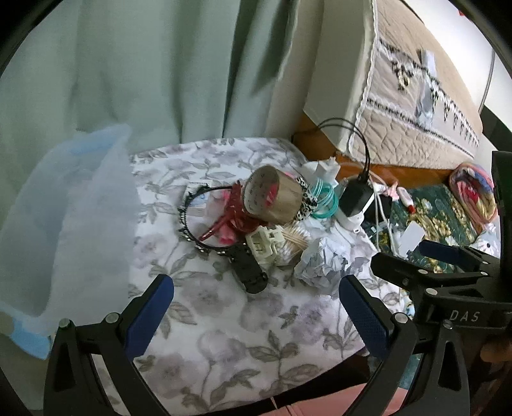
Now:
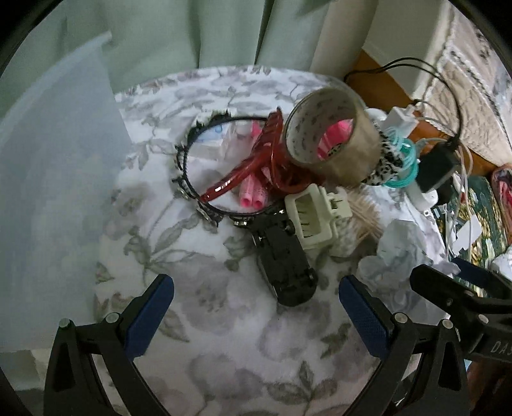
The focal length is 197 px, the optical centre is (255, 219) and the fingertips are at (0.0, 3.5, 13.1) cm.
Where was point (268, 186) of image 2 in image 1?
[235, 230]
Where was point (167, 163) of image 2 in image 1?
[171, 219]
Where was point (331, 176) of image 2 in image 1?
[272, 219]
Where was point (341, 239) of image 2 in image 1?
[281, 255]
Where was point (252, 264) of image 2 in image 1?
[230, 275]
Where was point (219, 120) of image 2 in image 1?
[202, 191]
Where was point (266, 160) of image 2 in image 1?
[232, 215]
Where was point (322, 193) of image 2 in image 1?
[264, 230]
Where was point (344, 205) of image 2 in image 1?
[278, 235]
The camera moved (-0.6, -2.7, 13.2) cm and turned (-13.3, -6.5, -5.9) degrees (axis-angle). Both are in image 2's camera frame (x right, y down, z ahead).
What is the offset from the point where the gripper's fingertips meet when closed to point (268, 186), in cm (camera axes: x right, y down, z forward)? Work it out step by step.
In image 1: (235, 230)
Lens distortion: small
With the camera's turn undone = (235, 230) rotated by (13.3, 6.5, 5.9) degrees = (259, 183)
Disparity in x = 259 − 268 = -9 px, too small to triangulate
Estimated depth ≈ 17.5 cm
Right of the camera = (x − centre x) × depth ÷ focal length = (268 − 255) × 17.5 ÷ 197 = 1.2 cm
Down from the camera = (y − centre y) × depth ÷ focal length = (186 − 219) × 17.5 ÷ 197 = -2.9 cm
From the fingertips = (right, down, depth) − fingertips = (1.2, -2.9, 17.5) − (0.0, 3.5, 13.1) = (1.2, -6.4, 4.4) cm
Is that point where the fingertips would close? no
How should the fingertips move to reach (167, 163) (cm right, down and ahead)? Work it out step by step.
In image 1: (171, 219)
Lens distortion: noticeable, but triangulation still works here
With the camera's turn undone = (171, 219) rotated by (13.3, 6.5, 5.9) degrees = (197, 166)
Disparity in x = 197 − 167 = 30 px
Pixels from centre = 197 − 255 = -58 px
Depth = (focal length × move right − pixels from centre × move ahead) ÷ disparity = (197 × (-0.6) − (-58) × 13.2) ÷ 30 = (-118.2 − (-765.6)) ÷ 30 = 647.4 ÷ 30 = 21.6 cm
Right of the camera ≈ -10.6 cm
Down from the camera ≈ -6.9 cm
From the fingertips = (right, down, depth) − fingertips = (-10.6, -6.9, 21.6) − (0.0, 3.5, 13.1) = (-10.6, -10.4, 8.5) cm
Is that point where the fingertips would close? no
